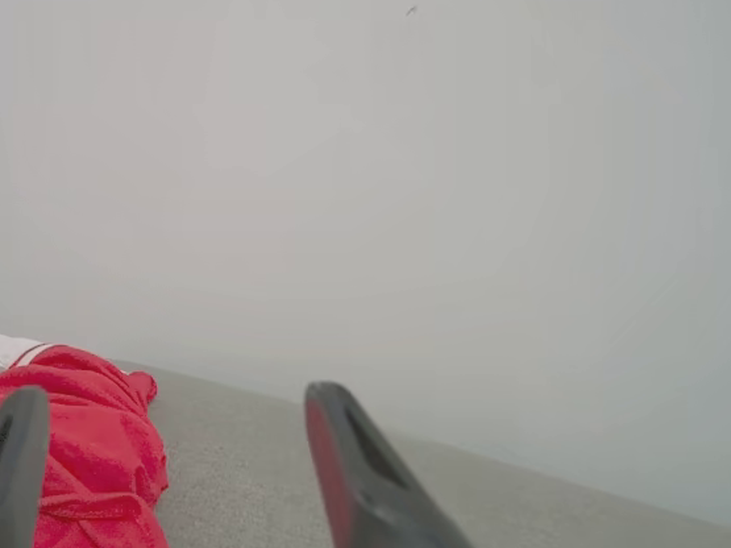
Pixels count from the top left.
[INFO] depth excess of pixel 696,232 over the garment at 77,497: 39.0 centimeters
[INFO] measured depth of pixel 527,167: 63.4 centimeters
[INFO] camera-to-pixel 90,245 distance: 66.5 centimeters
